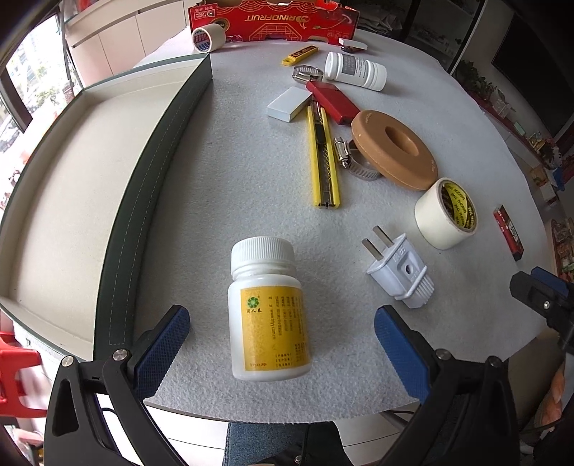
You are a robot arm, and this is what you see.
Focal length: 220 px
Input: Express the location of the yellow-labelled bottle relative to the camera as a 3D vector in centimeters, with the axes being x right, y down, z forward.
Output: (-0.5, 2.6, 8.2)
